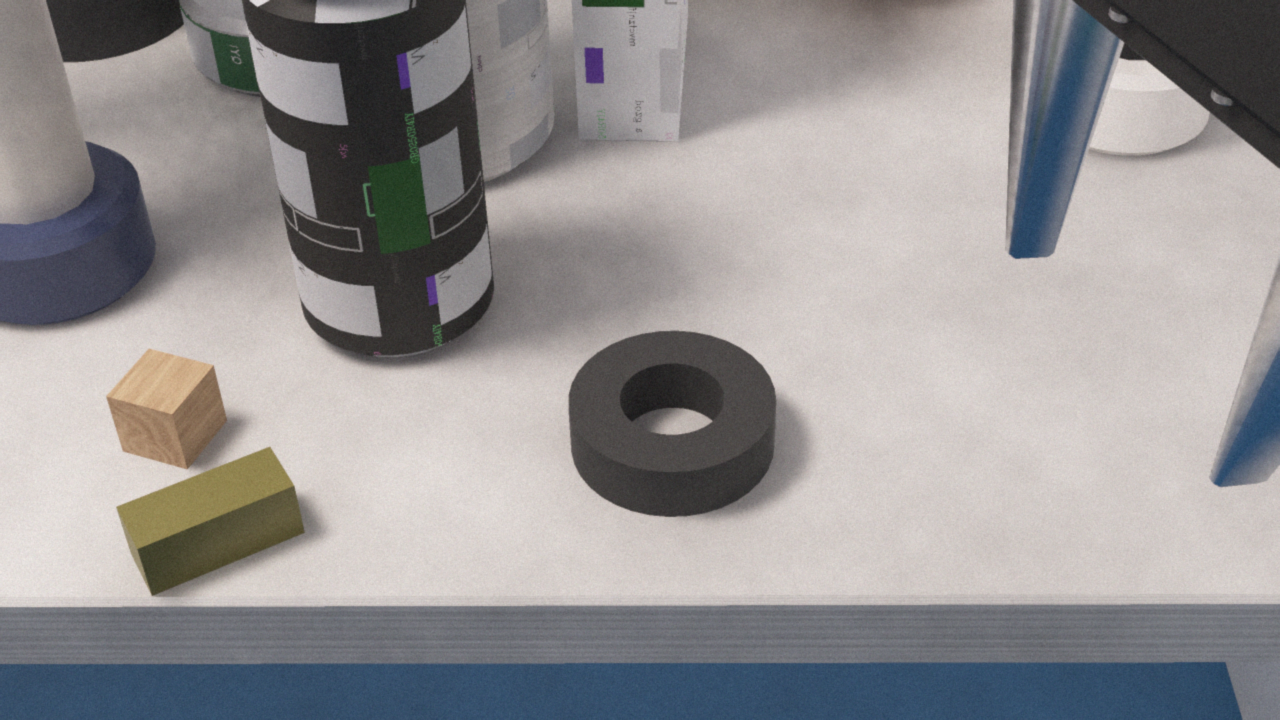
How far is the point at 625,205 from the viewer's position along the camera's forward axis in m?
0.637

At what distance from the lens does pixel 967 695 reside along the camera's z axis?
1483mm

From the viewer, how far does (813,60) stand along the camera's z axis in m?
0.709

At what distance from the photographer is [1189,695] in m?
1.478

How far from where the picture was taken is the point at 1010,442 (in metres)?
0.540

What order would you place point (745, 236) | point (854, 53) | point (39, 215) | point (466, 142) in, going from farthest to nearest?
1. point (854, 53)
2. point (745, 236)
3. point (39, 215)
4. point (466, 142)

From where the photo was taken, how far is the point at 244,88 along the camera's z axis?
691mm

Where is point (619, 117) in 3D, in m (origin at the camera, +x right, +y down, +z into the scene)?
(-0.008, -0.092, 0.661)

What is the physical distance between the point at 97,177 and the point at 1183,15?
0.413 meters

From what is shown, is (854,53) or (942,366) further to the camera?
(854,53)

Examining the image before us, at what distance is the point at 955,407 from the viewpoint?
553 mm

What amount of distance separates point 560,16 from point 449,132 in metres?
0.228

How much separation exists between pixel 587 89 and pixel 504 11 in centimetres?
5.9

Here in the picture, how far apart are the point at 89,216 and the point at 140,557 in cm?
14.4

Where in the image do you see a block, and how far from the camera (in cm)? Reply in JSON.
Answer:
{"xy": [211, 520], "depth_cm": 49.6}

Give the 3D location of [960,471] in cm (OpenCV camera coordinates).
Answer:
(9.8, 3.4, 53.2)

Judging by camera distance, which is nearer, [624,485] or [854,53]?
[624,485]

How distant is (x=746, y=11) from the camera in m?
0.739
